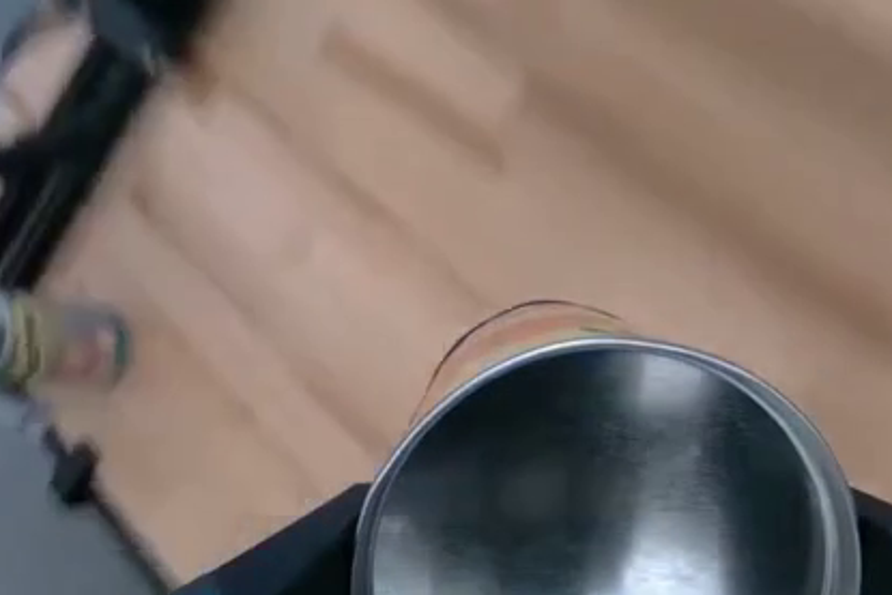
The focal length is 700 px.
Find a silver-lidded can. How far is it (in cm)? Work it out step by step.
Location: (605, 589)
Endpoints: (357, 537), (854, 537)
Span in pixels = 854 - 357 = 497 px
Real span ≈ 6.6 cm
Distance = focal length · real span / span in pixels = 700 · 6.6 / 497 = 9.3 cm
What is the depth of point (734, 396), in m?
0.087
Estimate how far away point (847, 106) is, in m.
0.398
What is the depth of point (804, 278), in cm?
39.9
